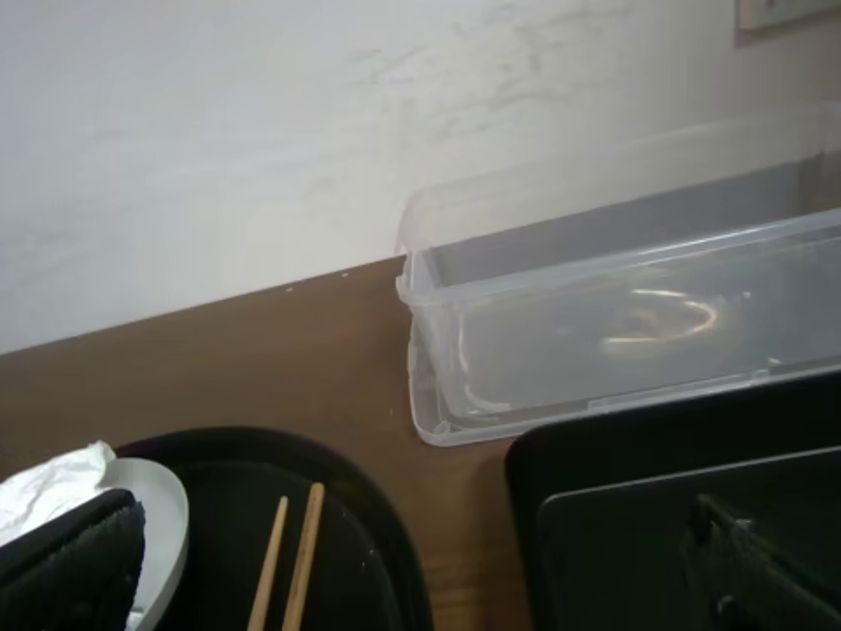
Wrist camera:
**Would a 12 cm advance of the TCP along its approach vector fall short of the round black tray located at (240, 465)?
A) Yes
B) No**
A

**Is the round black tray located at (240, 465) to the gripper's left or to its right?
A) right
B) left**
B

